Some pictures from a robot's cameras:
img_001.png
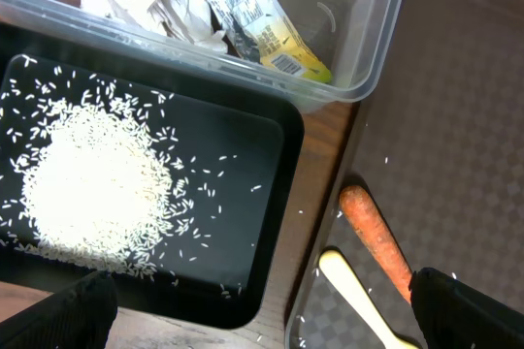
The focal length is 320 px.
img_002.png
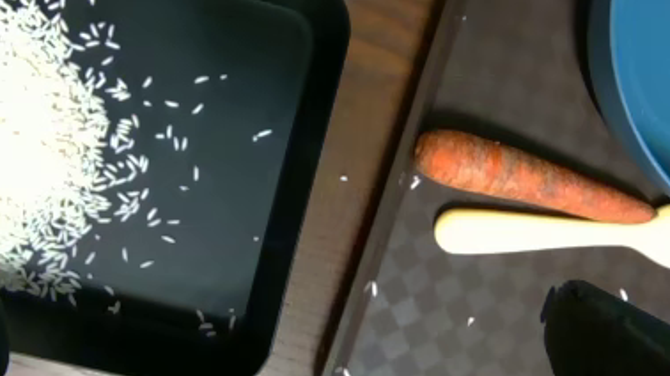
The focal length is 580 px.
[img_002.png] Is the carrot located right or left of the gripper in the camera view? Right.
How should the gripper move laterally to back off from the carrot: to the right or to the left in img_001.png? Left.
